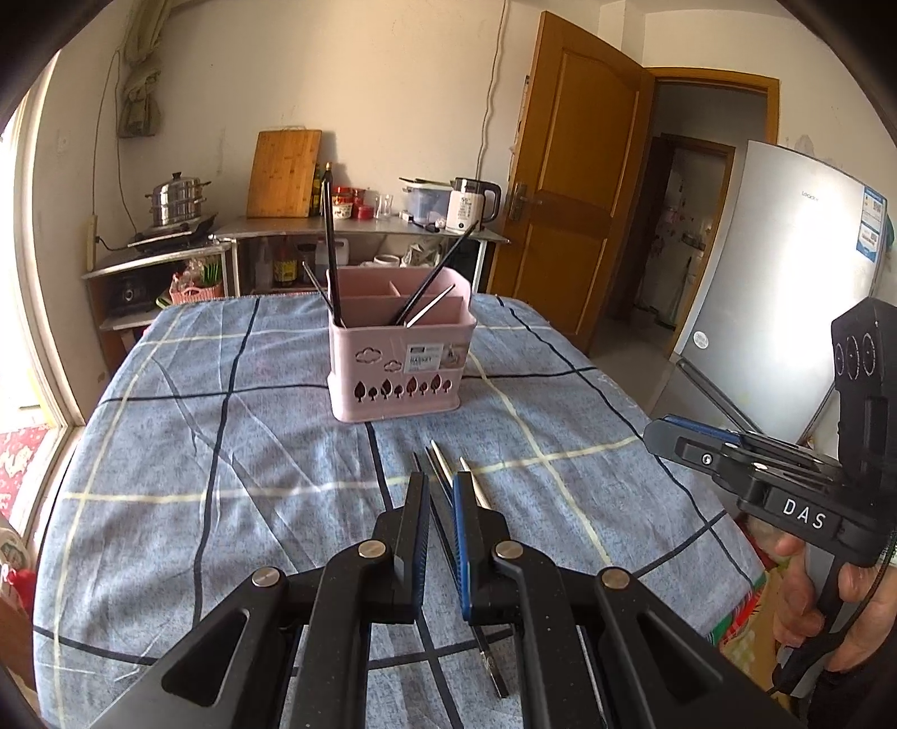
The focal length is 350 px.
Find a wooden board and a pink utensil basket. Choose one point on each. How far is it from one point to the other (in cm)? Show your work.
Wooden board: pixel (285, 160), depth ≈ 118.0 cm
Pink utensil basket: pixel (384, 370), depth ≈ 34.4 cm
Difference across the image ≈ 122.5 cm
Depth difference = 118.0 - 34.4 = 83.6 cm
Distance = sqrt(difference across the image^2 + depth difference^2) = sqrt(122.5^2 + 83.6^2) = 148.3 cm
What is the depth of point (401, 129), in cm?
130.0
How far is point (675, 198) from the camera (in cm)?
252.5
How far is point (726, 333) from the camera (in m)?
0.728
